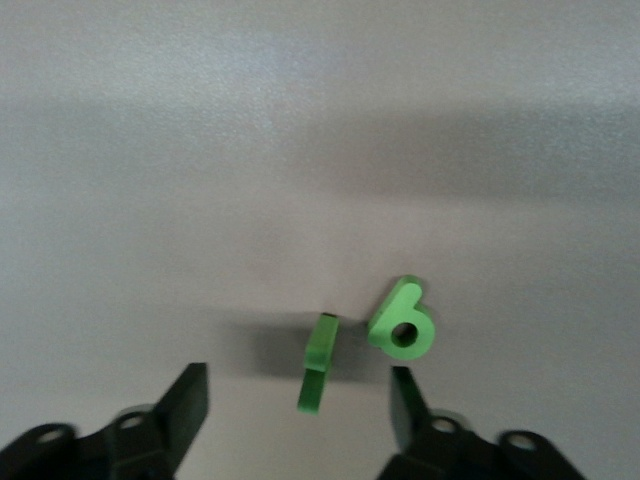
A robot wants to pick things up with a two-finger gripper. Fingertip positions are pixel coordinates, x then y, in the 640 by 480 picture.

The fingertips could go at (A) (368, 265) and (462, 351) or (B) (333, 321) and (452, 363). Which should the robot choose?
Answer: A

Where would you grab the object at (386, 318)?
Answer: [[370, 285], [448, 345]]

